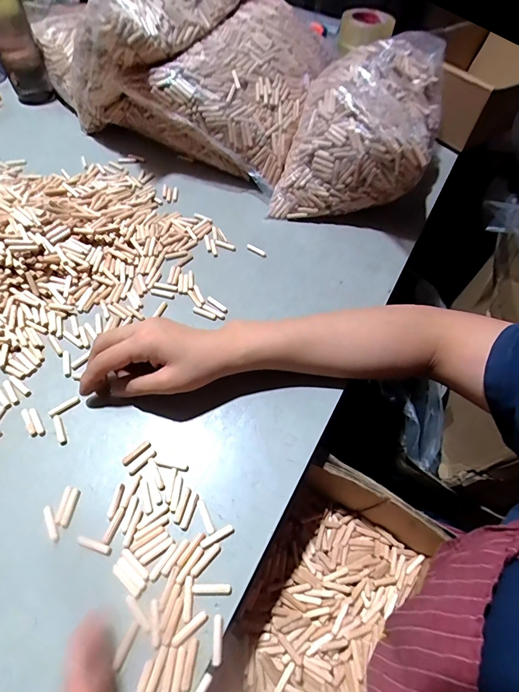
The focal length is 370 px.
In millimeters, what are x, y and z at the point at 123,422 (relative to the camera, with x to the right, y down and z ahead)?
(-133, 75, 362)

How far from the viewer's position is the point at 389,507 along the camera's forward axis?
39.2 cm

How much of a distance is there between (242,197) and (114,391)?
13.43 inches

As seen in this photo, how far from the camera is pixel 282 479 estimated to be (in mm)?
337

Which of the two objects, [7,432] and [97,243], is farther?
[97,243]

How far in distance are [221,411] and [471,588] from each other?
23.7 cm

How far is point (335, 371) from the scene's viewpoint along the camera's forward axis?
37.7 centimetres

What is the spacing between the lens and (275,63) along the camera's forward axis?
509 millimetres

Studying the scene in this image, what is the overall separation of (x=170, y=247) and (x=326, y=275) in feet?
0.677

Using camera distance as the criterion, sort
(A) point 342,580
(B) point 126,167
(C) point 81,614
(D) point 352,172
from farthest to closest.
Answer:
(B) point 126,167
(D) point 352,172
(A) point 342,580
(C) point 81,614

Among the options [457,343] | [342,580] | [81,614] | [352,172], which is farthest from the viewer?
[352,172]

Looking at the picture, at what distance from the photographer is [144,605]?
0.924 ft

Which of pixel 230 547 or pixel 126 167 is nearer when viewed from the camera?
pixel 230 547

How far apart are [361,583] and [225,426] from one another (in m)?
0.228

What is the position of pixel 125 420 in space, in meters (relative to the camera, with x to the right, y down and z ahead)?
(-0.131, 0.073, 0.364)

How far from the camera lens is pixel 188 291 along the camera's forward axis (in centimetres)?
44.8

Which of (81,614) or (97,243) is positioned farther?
(97,243)

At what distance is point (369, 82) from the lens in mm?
458

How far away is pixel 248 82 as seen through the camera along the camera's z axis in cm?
50.0

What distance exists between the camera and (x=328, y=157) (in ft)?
1.534

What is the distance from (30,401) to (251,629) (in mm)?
302

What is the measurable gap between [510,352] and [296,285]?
0.812ft

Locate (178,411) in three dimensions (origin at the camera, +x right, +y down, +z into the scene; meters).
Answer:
(-0.080, 0.066, 0.369)
